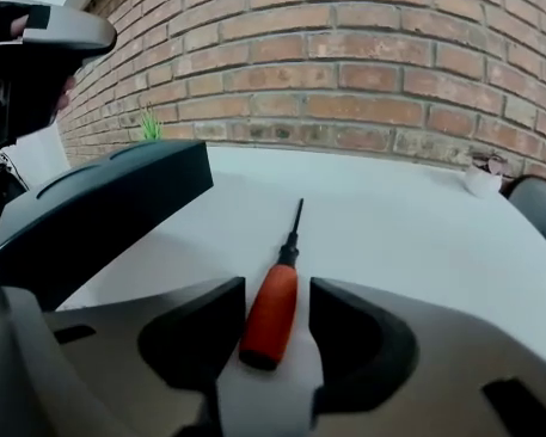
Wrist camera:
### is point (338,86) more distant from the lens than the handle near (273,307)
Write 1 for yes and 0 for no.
1

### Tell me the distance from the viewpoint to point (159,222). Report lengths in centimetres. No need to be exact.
About 18 cm.

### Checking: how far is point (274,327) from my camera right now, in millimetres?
Depth: 91 mm.

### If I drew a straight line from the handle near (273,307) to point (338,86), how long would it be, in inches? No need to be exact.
Around 14 in, point to point.

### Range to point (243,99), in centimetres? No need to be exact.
Estimated at 34 cm.

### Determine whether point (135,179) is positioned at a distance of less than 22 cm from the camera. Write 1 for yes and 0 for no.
1

